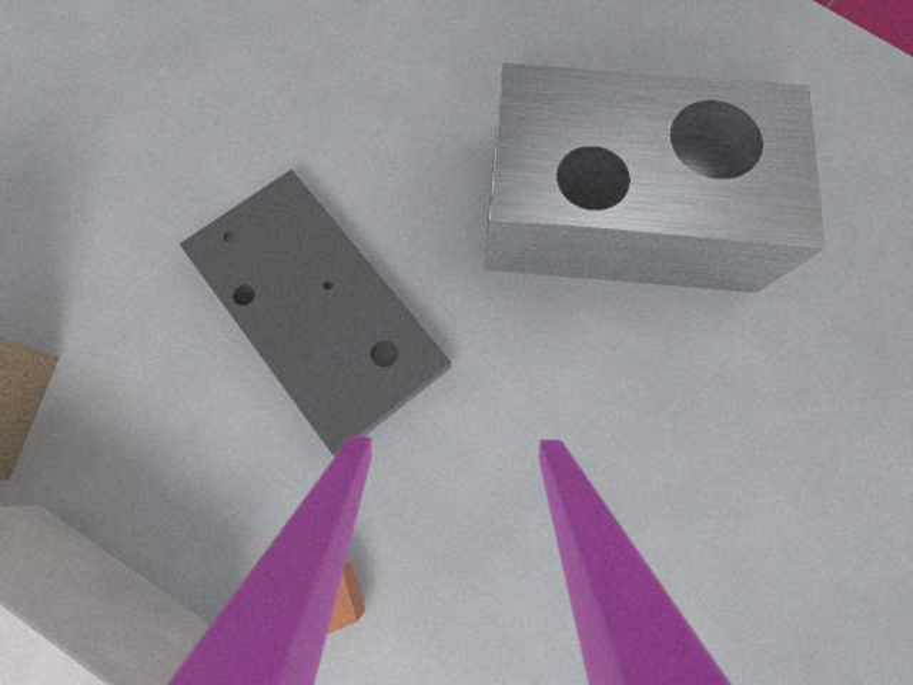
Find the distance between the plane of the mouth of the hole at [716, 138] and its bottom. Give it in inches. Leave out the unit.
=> 0.9
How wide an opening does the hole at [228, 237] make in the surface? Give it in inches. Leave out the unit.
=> 0.2
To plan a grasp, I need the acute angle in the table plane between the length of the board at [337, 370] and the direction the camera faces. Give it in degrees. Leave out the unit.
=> 38
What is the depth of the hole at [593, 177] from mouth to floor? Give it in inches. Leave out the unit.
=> 1.4
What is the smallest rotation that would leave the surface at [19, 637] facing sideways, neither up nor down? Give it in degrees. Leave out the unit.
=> 90
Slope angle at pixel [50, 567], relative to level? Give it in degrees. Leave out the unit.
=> 90
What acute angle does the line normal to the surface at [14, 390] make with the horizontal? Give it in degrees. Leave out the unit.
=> 0
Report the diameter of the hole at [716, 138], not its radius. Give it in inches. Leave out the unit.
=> 1.5
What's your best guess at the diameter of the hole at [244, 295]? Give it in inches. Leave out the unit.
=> 0.4
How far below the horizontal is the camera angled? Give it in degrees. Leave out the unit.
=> 75
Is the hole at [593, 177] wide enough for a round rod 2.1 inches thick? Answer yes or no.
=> No.
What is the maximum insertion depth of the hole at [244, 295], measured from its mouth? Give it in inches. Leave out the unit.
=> 0.4
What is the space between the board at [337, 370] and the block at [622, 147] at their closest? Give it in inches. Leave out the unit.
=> 1.7
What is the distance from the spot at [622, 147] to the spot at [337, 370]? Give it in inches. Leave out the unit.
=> 6.2
